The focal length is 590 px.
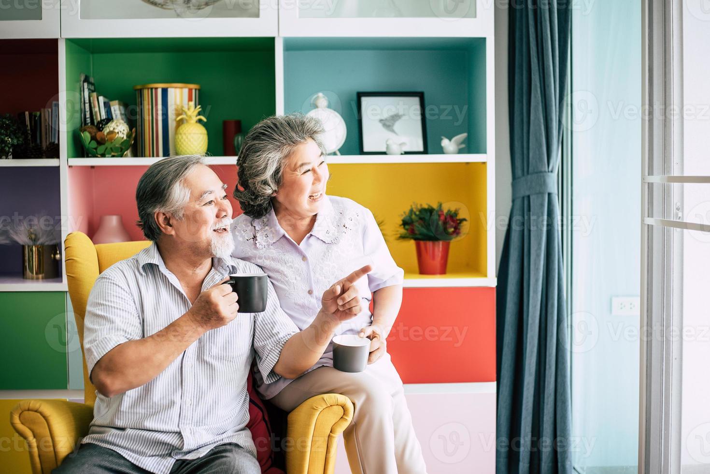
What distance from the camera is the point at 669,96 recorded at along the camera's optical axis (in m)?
1.72

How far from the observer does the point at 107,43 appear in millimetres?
2348

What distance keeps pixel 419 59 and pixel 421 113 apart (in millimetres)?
263

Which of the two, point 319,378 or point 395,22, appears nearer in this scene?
point 319,378

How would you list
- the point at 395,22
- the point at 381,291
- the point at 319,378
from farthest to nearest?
the point at 395,22 > the point at 381,291 > the point at 319,378

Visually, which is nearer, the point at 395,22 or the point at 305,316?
the point at 305,316

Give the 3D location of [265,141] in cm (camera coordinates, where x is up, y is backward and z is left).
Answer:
(28, -175, 26)

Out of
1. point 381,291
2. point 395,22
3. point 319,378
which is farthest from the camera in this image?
point 395,22

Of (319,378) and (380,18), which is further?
(380,18)

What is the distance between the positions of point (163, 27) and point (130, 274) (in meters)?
1.13

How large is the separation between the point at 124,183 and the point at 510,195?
1718mm

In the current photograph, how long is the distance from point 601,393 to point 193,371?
1.54 meters

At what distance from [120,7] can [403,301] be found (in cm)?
153

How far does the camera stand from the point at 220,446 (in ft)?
4.74

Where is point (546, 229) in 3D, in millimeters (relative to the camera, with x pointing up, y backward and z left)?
(30, -2344, -753)

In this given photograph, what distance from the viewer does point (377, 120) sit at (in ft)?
8.32

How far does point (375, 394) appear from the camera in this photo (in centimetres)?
153

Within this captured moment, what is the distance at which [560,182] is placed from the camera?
2.51 m

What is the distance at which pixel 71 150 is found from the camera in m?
2.29

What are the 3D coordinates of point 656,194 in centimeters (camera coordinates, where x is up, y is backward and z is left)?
(13, -180, -91)

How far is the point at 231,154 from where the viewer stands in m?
2.48

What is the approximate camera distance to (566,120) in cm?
243

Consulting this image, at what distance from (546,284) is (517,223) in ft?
0.91
